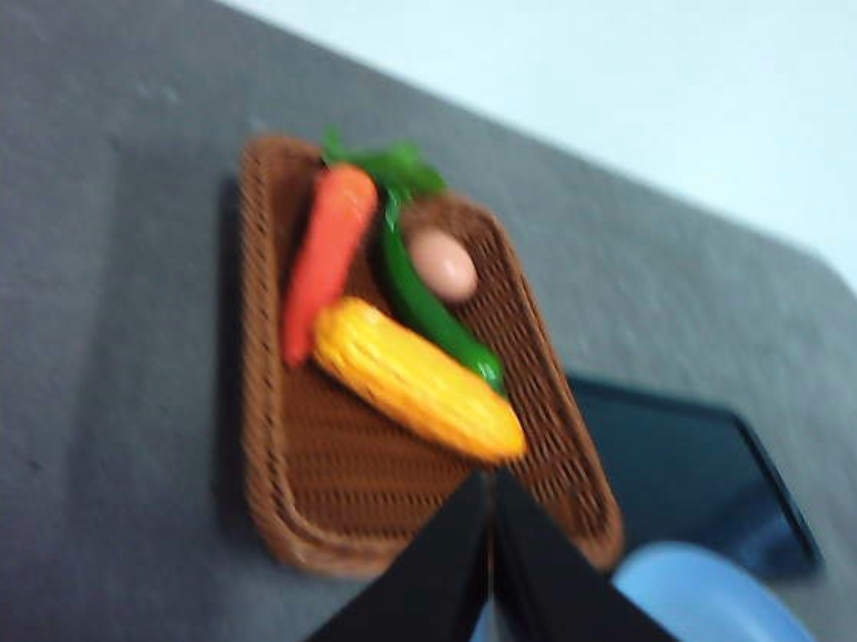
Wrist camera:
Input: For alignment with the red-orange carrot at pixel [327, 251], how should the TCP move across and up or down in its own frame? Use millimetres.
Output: 98 mm to the left / 36 mm down.
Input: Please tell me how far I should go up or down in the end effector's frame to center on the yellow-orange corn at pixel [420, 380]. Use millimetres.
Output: 91 mm down.
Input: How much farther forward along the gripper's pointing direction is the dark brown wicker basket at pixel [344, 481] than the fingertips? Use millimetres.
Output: Approximately 203 mm.
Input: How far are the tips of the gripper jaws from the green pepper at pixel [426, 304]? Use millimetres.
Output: Approximately 339 mm.
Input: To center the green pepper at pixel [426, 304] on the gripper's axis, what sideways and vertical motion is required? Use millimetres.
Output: 43 mm to the left / 79 mm down.
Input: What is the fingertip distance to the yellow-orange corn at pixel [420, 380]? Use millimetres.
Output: Approximately 257 mm.
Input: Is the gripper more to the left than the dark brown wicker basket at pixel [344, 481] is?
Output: No.
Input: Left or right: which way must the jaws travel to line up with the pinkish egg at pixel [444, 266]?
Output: Left.
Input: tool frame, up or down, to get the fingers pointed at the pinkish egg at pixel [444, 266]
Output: Down.
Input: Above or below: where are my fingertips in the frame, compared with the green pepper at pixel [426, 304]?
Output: Below.
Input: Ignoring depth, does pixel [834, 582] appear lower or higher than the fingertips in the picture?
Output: Lower.
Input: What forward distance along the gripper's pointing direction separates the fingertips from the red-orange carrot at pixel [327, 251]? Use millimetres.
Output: Approximately 298 mm.
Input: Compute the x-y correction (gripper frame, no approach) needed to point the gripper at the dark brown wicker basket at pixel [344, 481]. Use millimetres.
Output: 76 mm to the left / 133 mm down.
